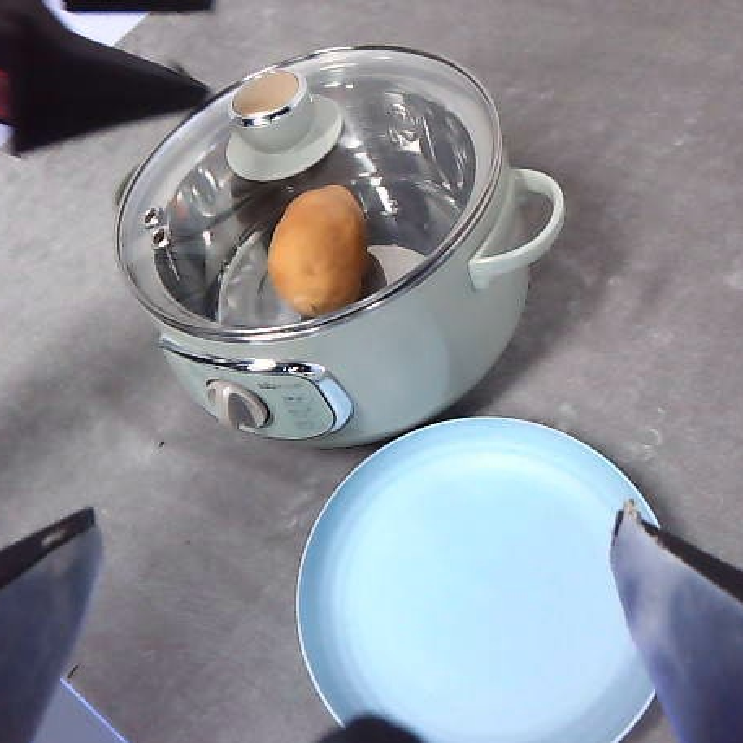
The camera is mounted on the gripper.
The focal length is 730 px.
Which horizontal and vertical shift centers the end effector on the lid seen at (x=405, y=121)? Give it in centimetres. -> right by 3.1 and up by 6.1
Measure the gap from the fingertips to the plate seen at (x=460, y=616). Give it in centimetres. Digits only. -> 29.0
Project the fingertip-to-lid vector onto the approach axis: how long is it? Give it in centimetres. Digits only. -> 39.3
What's the straight-line gap from fingertip to the potato? Give it in centimetres. Digits only. -> 33.9
